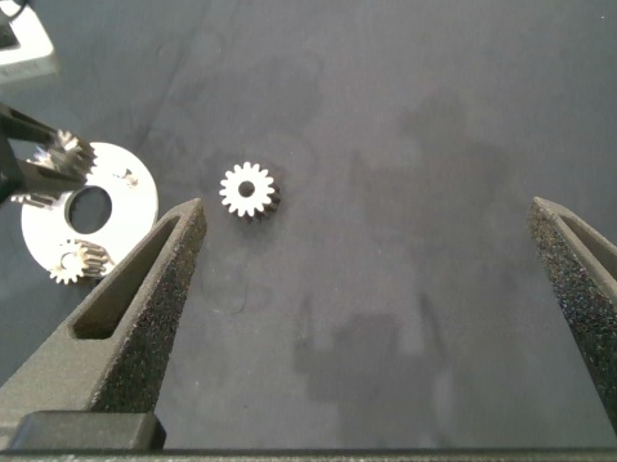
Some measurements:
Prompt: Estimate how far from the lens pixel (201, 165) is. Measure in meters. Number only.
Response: 0.421

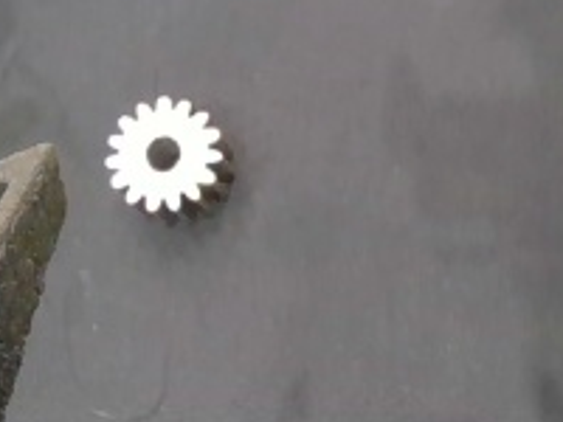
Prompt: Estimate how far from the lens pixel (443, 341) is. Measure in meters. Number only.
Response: 0.388

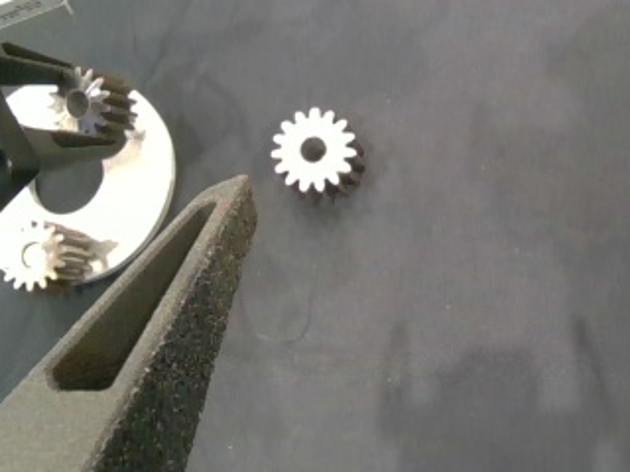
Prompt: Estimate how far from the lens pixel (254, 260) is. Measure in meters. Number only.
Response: 0.409

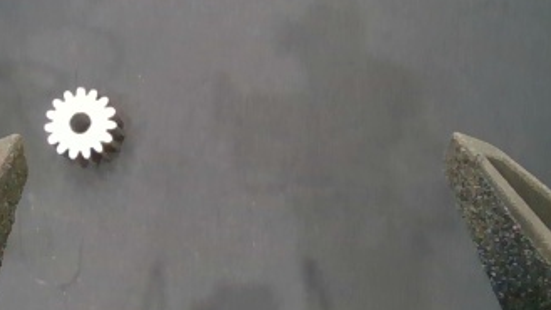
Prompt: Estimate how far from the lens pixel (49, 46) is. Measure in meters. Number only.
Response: 0.399

